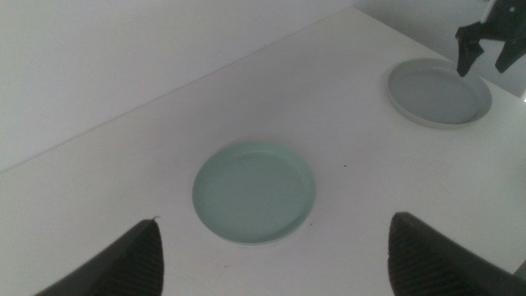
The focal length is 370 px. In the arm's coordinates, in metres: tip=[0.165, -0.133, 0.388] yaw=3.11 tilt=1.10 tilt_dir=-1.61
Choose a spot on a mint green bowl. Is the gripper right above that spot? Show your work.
Mint green bowl: at (253, 193)
Spot straight below the gripper: below the image
Offset right in the image ≈ -0.023 m
Offset up in the image ≈ 0.264 m
Image right, in the arm's axes = (cos(yaw), sin(yaw)) = (cos(3.11), sin(3.11)) = (-1.000, 0.032)
Image up, in the arm's axes = (-sin(yaw), cos(yaw)) = (-0.032, -1.000)
Move = offset right × image right + offset up × image up = -0.023 × (-1.000, 0.032) + 0.264 × (-0.032, -1.000) = (0.015, -0.265) m
Goal = tip + move = (0.165, -0.133) + (0.015, -0.265) = (0.180, -0.398) m
Length of the move = √(0.015² + (-0.265)²) = 0.265 m
Lined up (within 0.02 m)? 0.265 ≥ 0.02, so no
